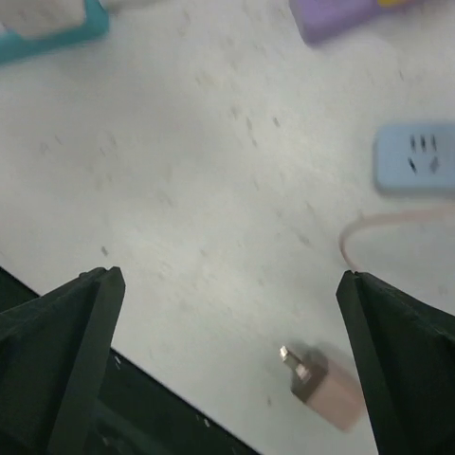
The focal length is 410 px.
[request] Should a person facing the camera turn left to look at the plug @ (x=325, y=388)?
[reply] yes
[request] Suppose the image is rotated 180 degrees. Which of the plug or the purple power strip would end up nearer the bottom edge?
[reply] the purple power strip
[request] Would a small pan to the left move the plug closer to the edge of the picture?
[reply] yes
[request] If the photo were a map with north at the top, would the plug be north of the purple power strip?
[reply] no
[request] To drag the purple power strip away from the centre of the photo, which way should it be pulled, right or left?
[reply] right
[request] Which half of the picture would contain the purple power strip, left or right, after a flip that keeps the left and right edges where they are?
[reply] right
